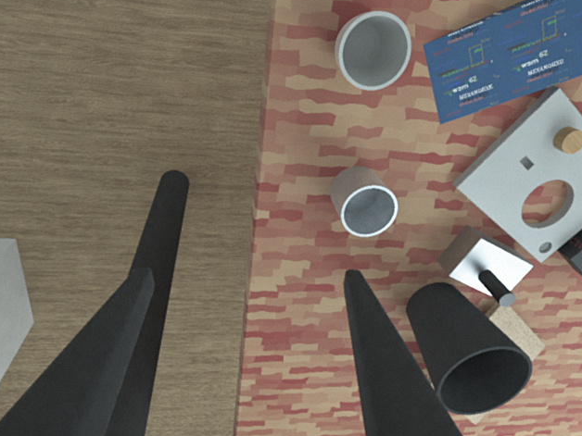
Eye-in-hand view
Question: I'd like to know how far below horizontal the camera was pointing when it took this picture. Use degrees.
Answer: 59°.

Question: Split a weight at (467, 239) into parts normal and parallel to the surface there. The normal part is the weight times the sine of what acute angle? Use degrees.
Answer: 0°.

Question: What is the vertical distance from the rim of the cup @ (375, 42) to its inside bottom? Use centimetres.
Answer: 4 cm.

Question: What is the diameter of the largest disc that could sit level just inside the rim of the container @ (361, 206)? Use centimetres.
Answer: 4 cm.

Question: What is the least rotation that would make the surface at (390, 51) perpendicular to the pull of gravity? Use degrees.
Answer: 77°.

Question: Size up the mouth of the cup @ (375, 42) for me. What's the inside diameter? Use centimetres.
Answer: 4 cm.

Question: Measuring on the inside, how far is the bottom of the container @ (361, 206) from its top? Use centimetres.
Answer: 4 cm.

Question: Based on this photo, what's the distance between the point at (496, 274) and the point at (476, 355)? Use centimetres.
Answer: 8 cm.

